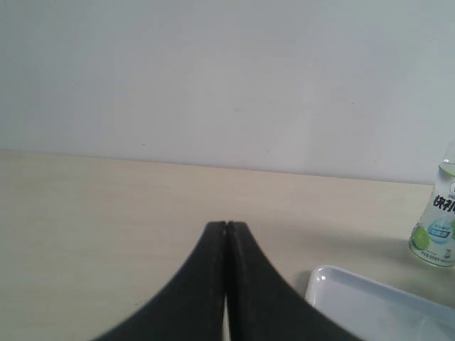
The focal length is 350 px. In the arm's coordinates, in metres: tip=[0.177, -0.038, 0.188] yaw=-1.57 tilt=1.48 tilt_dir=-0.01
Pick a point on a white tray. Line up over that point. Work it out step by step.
White tray: at (370, 306)
Going straight down, the gripper lands: below the picture
Error right in the picture: about 0.198 m
Error up in the picture: about 0.197 m
Picture right, in the arm's axes = (cos(yaw), sin(yaw)) = (cos(-1.57), sin(-1.57)) = (0.001, -1.000)
Picture up, in the arm's axes = (-sin(yaw), cos(yaw)) = (1.000, 0.001)
Move = error right * picture right + error up * picture up = 0.198 * (0.001, -1.000) + 0.197 * (1.000, 0.001) = (0.197, -0.198) m
New position = tip + move = (0.177, -0.038) + (0.197, -0.198) = (0.374, -0.236) m
Distance to move = sqrt(0.197^2 + (-0.198)^2) = 0.279 m
Lined up before the move (within 0.02 m)? 0.279 >= 0.02, so no
